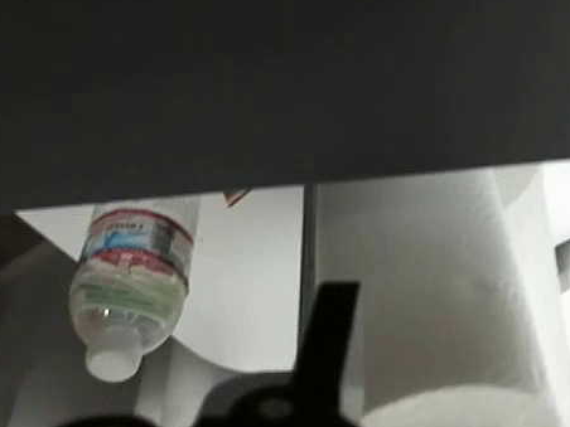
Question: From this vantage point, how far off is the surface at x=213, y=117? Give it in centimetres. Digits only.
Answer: 40.4

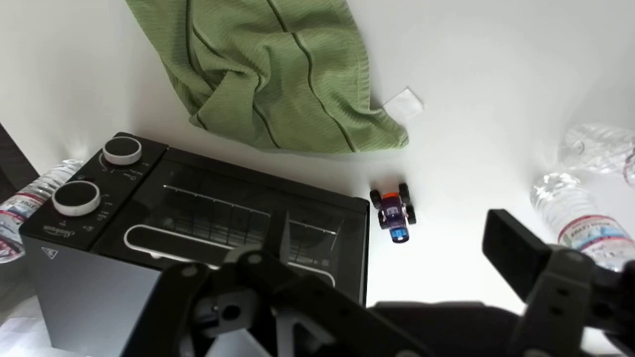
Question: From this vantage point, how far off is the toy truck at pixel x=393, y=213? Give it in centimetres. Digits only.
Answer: 49.3

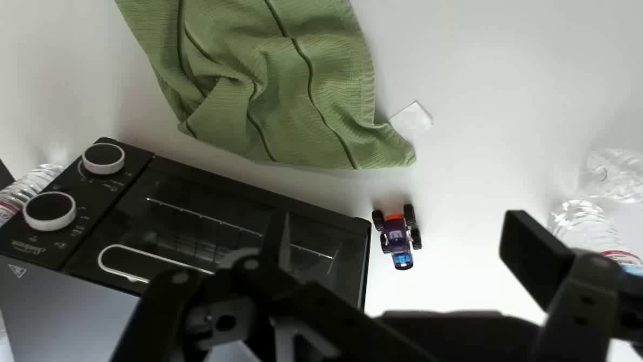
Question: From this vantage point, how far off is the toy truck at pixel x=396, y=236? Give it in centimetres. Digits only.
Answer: 49.0

